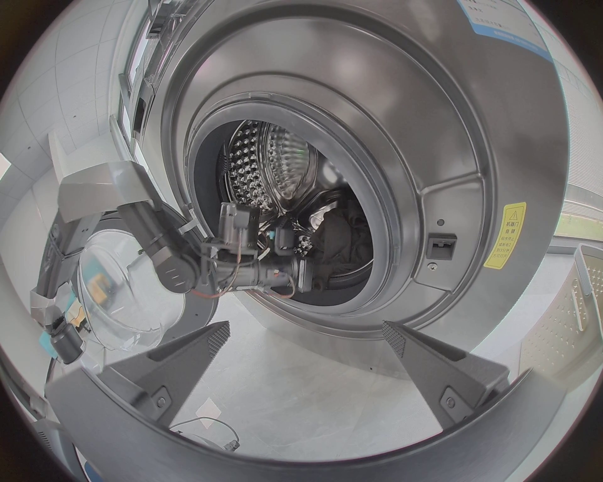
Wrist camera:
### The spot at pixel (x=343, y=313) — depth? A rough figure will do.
I'd estimate 23 cm.

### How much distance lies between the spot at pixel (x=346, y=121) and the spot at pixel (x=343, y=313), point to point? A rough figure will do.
That's roughly 23 cm.

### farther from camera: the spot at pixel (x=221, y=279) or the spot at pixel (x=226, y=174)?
Looks like the spot at pixel (x=226, y=174).

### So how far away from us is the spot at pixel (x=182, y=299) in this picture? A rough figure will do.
Roughly 32 cm.

